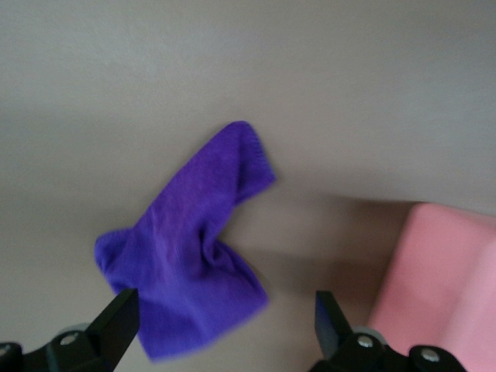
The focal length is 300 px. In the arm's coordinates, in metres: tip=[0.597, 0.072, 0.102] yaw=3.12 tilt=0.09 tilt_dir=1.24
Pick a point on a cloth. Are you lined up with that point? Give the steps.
Cloth: at (194, 256)
Going straight down, the gripper lands at: (240, 228)
Error right in the picture: about -0.034 m
Error up in the picture: about -0.010 m
Picture right, in the arm's axes = (cos(yaw), sin(yaw)) = (cos(3.12), sin(3.12)) = (-1.000, 0.022)
Picture up, in the arm's axes = (-sin(yaw), cos(yaw)) = (-0.022, -1.000)
Move = error right * picture right + error up * picture up = -0.034 * (-1.000, 0.022) + (-0.010) * (-0.022, -1.000) = (0.034, 0.009) m
Goal = tip + move = (0.597, 0.072) + (0.034, 0.009) = (0.631, 0.081) m
Distance to move = sqrt(0.034^2 + 0.009^2) = 0.035 m
Lined up (within 0.02 m)? 0.035 >= 0.02, so no
